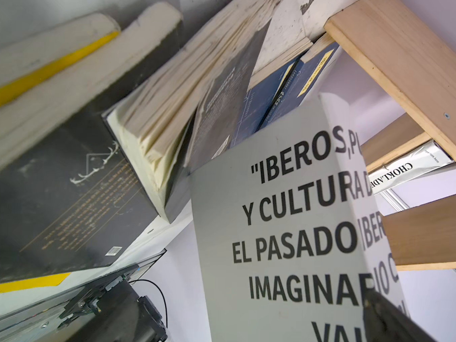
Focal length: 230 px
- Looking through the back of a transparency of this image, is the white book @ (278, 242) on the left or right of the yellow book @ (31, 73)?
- left
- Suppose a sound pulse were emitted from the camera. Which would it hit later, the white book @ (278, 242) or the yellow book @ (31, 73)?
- the white book
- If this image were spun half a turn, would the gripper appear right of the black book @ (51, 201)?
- no
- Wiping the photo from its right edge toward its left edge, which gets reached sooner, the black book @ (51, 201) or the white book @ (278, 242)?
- the white book
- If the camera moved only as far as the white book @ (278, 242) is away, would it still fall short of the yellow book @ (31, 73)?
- no
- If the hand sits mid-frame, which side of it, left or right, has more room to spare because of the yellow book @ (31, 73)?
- right
